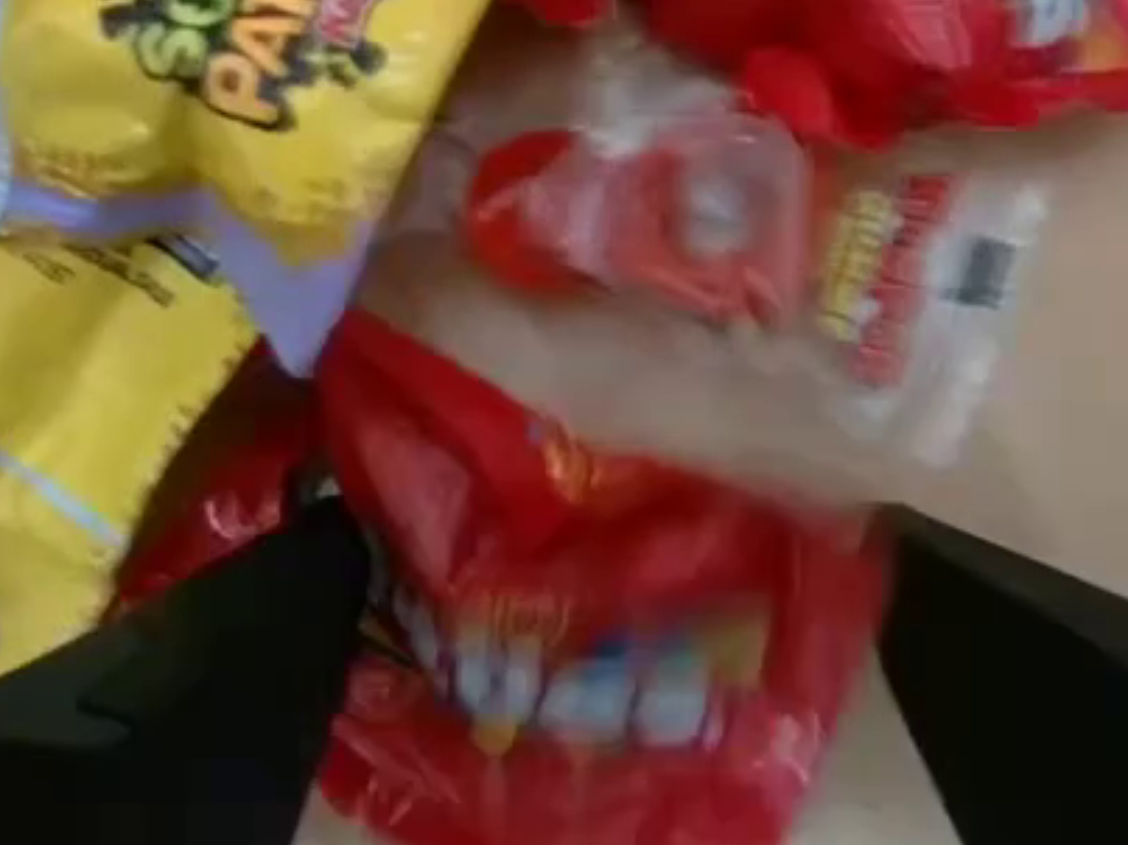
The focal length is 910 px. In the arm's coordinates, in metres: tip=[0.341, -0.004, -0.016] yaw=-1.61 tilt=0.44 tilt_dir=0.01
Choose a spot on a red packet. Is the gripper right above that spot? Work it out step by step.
Red packet: pixel (580, 633)
Going straight down, the gripper lands at: (615, 527)
Gap right in the image ≈ -0.005 m
Gap up in the image ≈ -0.010 m
Image right, in the arm's axes = (cos(yaw), sin(yaw)) = (cos(-1.61), sin(-1.61)) = (-0.039, -0.999)
Image up, in the arm's axes = (-sin(yaw), cos(yaw)) = (0.999, -0.039)
Move = gap right × image right + gap up × image up = -0.005 × (-0.039, -0.999) + (-0.010) × (0.999, -0.039) = (-0.010, 0.005) m
New position = tip + move = (0.341, -0.004) + (-0.010, 0.005) = (0.331, 0.001) m
Length of the move = √((-0.010)² + 0.005²) = 0.011 m
Lined up (within 0.02 m)? 0.011 < 0.02, so yes
